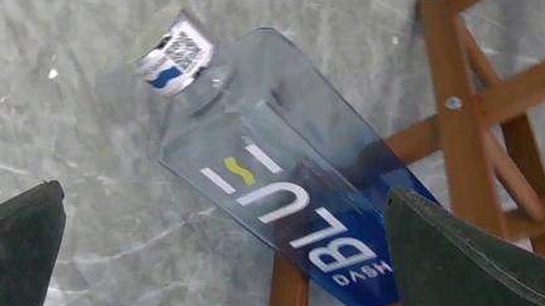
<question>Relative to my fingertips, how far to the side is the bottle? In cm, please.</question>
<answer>The horizontal offset in the image from the tool tip to the bottle is 1.7 cm to the right.</answer>
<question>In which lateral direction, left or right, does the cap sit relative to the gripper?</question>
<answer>In this image, the cap sits on the gripper's left.</answer>
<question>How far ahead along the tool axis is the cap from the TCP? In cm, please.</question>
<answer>Measured along the approach axis, the fingertips are short of the cap by 7.4 cm.</answer>
